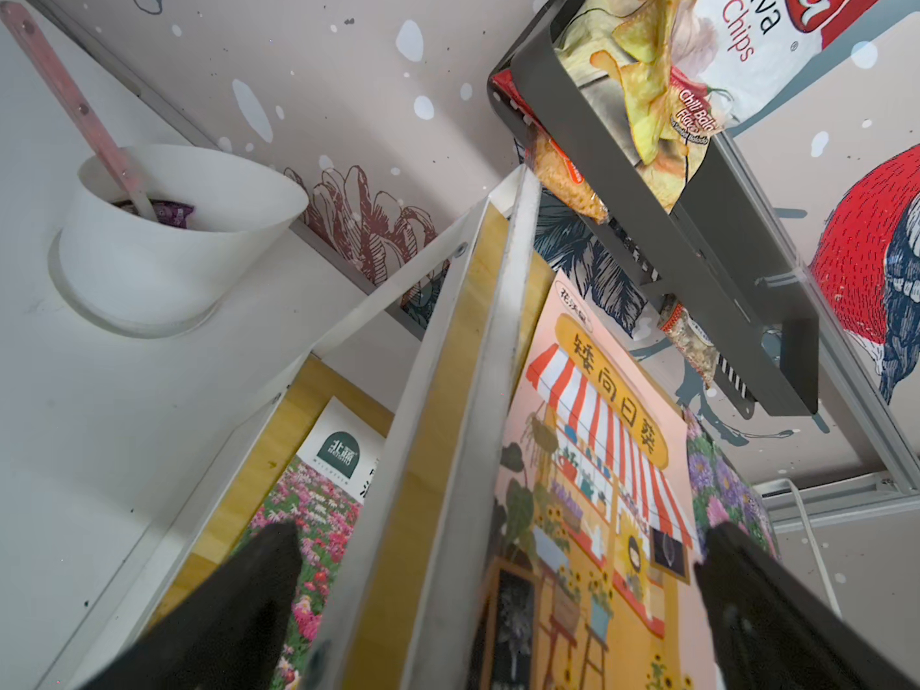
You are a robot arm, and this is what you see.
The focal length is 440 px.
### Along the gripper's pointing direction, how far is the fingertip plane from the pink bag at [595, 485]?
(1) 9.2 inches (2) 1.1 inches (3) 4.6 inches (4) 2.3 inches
4

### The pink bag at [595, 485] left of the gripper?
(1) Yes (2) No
2

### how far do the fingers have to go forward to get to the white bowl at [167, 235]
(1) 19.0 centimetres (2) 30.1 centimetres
1

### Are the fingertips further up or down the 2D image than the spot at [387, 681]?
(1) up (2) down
1

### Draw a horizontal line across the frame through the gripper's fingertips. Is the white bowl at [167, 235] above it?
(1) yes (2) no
1

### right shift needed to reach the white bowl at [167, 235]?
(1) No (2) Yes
1

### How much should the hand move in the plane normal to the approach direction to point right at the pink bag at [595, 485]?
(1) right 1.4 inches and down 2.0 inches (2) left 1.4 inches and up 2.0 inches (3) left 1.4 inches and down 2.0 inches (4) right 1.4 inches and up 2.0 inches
1

